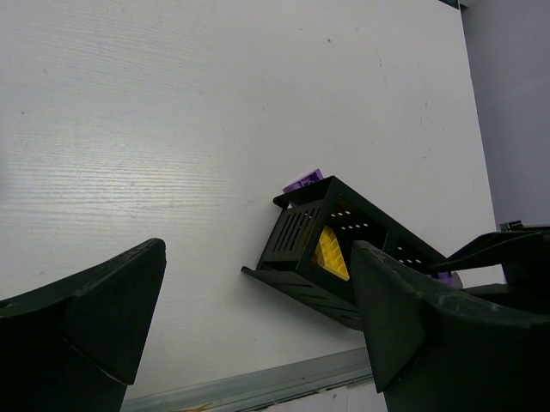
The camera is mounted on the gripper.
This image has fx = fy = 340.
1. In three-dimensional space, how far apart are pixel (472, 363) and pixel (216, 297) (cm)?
~36.0 cm
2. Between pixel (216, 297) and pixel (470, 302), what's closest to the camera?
pixel (470, 302)
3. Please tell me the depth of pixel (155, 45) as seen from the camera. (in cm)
~41.1 cm
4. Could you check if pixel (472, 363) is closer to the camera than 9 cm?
yes
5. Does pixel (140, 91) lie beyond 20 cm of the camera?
yes
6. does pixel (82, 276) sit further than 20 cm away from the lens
no
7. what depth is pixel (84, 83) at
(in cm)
~36.8 cm
